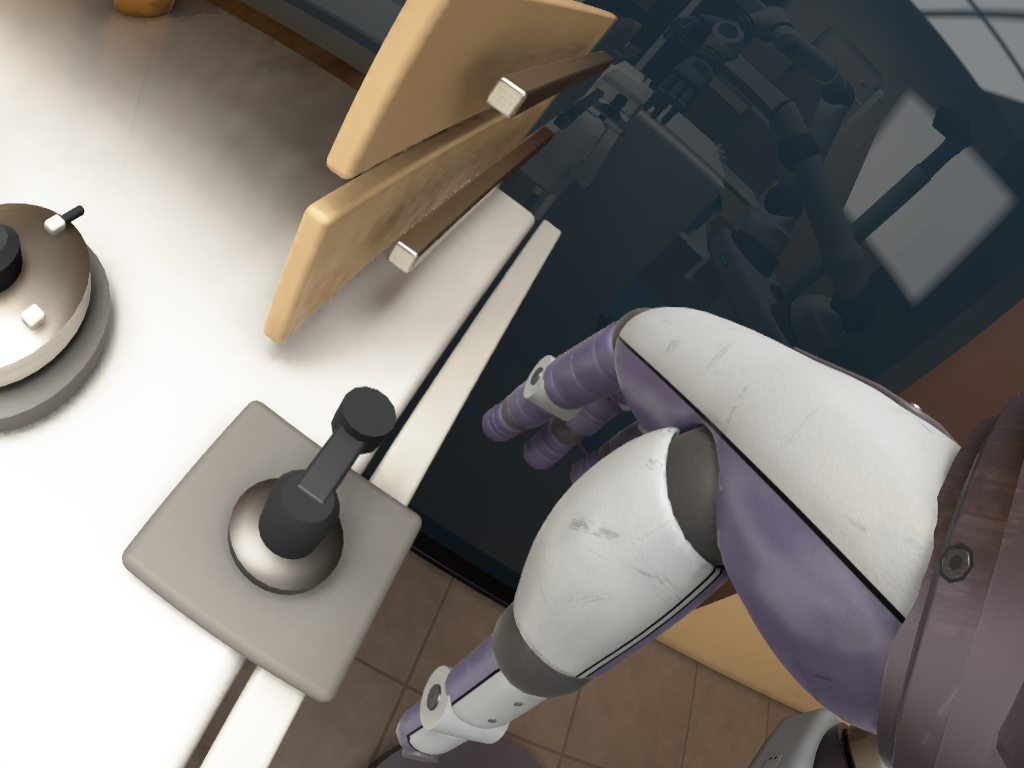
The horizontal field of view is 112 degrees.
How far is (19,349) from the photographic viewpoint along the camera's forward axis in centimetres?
15.4

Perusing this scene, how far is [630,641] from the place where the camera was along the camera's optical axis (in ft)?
0.279

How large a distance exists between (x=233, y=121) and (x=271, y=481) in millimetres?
338

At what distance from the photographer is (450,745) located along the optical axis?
4.70 inches

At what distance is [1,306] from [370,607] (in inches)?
8.75

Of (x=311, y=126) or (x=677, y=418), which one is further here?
(x=311, y=126)

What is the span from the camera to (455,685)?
0.365ft

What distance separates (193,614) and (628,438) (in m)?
0.193

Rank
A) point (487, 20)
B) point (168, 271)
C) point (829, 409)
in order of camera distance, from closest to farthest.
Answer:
point (829, 409) < point (487, 20) < point (168, 271)

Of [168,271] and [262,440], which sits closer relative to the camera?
[262,440]

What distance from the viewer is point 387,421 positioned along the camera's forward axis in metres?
0.210

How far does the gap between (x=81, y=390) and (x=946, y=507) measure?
0.305m

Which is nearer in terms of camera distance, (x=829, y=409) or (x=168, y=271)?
(x=829, y=409)

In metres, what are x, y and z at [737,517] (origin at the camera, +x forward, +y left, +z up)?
(0.066, -0.031, -0.018)

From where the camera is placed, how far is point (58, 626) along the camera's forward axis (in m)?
0.141

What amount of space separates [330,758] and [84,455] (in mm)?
965

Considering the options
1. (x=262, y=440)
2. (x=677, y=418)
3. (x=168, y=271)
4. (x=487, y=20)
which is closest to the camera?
(x=677, y=418)

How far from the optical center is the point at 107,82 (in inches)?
12.00

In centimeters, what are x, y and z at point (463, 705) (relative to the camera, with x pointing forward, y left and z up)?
(10.8, 1.2, -7.6)

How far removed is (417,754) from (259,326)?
0.246m

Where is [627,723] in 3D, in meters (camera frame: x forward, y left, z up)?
(1.218, -0.320, -0.942)

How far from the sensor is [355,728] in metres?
0.881

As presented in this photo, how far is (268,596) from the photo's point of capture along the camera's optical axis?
194 millimetres
